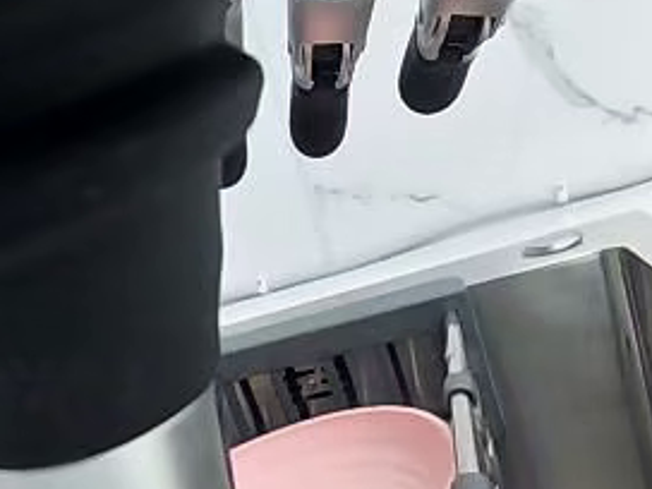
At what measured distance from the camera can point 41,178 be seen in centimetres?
5.0

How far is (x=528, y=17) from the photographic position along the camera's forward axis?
19.51 inches

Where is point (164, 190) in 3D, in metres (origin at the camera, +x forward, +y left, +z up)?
(0.058, 0.013, 0.004)

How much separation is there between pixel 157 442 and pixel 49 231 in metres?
0.02

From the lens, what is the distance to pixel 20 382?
56 millimetres

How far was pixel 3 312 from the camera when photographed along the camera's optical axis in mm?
53

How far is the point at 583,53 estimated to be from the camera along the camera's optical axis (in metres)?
0.50

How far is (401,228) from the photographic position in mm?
513

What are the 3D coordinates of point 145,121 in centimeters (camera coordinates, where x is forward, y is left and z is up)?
(5.6, 1.4, 1.0)

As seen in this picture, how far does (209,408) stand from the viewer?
0.234 feet

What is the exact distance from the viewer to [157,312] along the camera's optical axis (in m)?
0.06

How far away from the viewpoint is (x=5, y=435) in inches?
2.29

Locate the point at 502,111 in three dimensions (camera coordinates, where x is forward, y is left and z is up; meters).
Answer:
(0.503, -0.107, 0.081)
